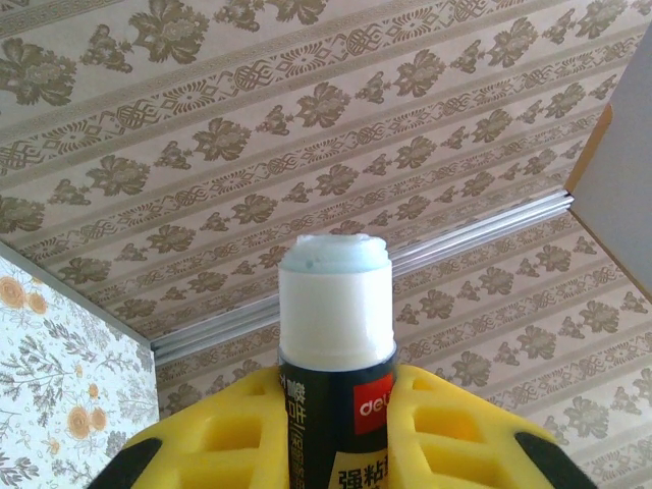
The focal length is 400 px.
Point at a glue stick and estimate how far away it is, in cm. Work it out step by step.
Location: (336, 306)
Edge pixels: (279, 361), (393, 361)
Size in the image = 393 - 279 = 114 px
Physical size ~ 2.3 cm
Depth = focal length * physical size / size in the image = 400 * 2.3 / 114 = 8.1 cm
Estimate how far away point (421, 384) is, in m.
0.081
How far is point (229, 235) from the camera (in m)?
0.652
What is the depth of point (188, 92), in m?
0.441
